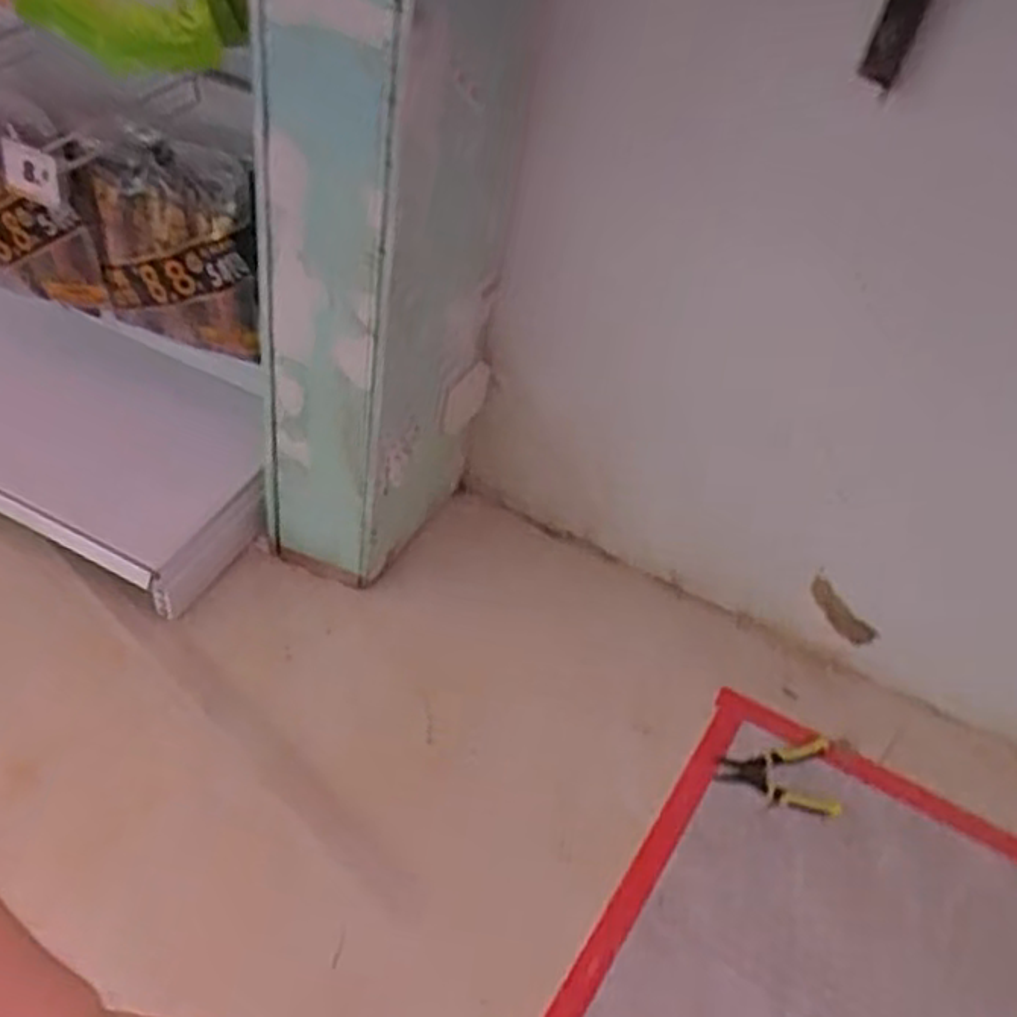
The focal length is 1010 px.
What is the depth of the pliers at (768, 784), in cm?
138.5
